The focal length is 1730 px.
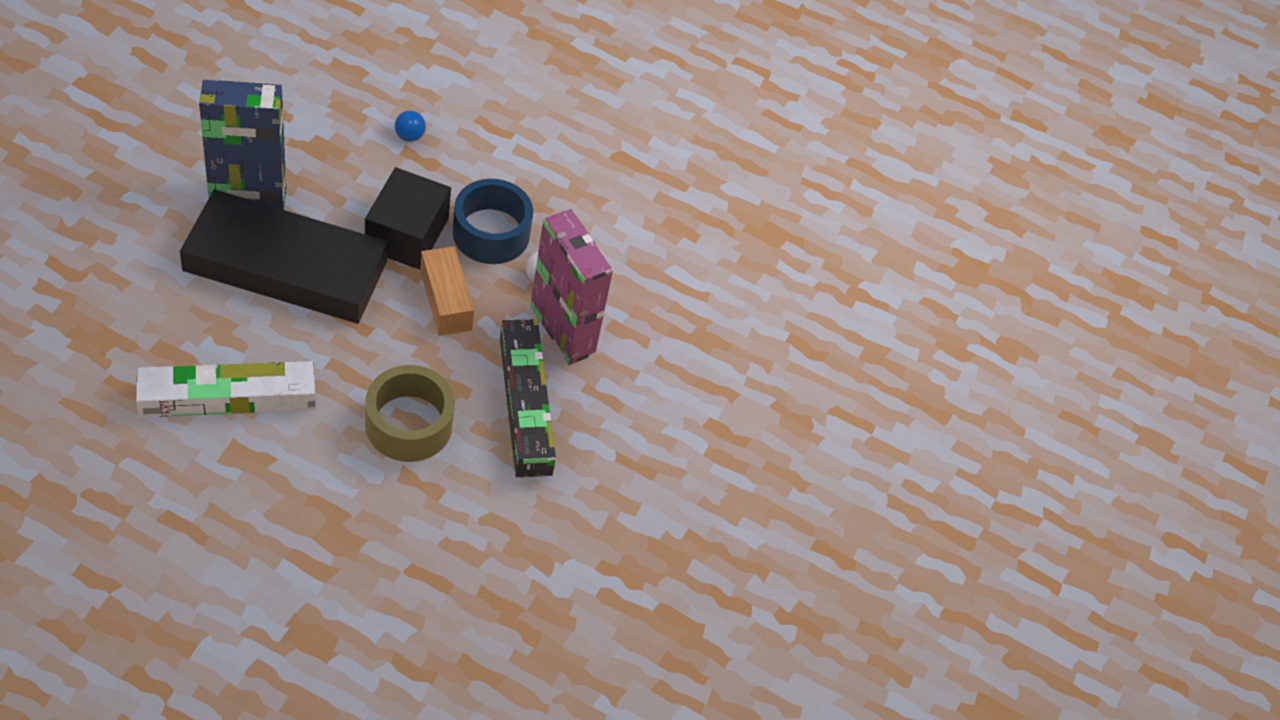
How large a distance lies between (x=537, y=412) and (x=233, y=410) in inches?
13.33

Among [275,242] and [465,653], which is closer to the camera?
[465,653]

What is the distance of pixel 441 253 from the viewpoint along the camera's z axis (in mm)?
2058

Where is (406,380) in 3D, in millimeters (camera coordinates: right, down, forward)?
(-264, 23, 1959)

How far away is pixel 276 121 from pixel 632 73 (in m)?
0.55

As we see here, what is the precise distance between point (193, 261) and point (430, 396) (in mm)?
325

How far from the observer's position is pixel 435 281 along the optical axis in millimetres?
2034

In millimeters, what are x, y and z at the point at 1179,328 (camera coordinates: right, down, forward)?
(686, -40, 2206)

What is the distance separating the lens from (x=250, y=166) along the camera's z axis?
80.29 inches

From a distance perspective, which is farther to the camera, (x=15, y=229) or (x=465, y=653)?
(x=15, y=229)

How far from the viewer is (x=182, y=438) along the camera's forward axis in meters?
1.92

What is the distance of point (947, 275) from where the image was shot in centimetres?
220.2

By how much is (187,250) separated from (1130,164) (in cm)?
124.9

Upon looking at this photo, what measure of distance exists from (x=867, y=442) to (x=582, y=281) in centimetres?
40.0

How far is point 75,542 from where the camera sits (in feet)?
6.00

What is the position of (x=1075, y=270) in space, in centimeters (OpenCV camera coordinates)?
(56.2, -11.5, 223.7)

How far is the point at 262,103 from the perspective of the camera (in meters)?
1.96

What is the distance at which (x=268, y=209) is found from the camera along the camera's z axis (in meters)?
2.06

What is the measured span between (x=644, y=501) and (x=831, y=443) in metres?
0.24

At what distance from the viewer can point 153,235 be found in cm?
206.5
